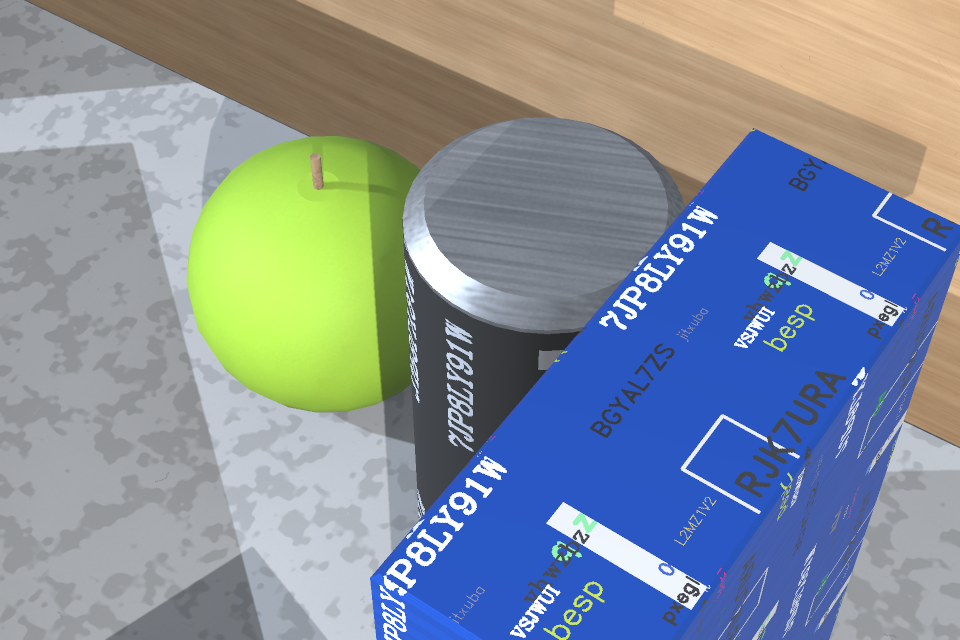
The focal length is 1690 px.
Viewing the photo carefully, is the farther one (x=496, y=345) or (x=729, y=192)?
(x=496, y=345)

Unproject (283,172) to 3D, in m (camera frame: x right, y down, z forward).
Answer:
(-0.048, -0.036, 0.412)

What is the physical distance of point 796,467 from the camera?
0.219 meters

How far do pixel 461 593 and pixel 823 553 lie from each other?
0.090 metres

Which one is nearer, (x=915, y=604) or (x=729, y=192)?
(x=729, y=192)

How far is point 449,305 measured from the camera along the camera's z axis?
303 millimetres

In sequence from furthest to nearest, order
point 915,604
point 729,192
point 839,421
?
point 915,604 > point 729,192 > point 839,421

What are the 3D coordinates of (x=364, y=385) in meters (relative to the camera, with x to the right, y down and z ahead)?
(-0.028, 0.016, 0.414)

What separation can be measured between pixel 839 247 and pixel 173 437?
9.54 inches

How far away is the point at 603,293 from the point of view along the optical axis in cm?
29.9

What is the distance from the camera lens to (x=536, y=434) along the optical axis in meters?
0.222

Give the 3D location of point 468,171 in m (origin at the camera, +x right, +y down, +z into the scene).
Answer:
(-0.002, -0.028, 0.316)

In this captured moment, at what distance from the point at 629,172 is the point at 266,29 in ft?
2.711

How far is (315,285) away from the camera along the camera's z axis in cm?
39.8

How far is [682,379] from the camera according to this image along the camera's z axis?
0.227 meters

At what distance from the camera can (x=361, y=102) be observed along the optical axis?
3.625 ft

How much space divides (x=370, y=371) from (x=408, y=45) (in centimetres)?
65.3

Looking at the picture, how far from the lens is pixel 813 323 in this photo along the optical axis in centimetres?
23.3

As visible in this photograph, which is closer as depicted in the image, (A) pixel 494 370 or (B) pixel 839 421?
(B) pixel 839 421

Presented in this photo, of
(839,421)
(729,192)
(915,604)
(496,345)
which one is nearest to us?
(839,421)

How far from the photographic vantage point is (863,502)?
28.9 centimetres

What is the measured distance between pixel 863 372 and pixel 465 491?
5.7cm
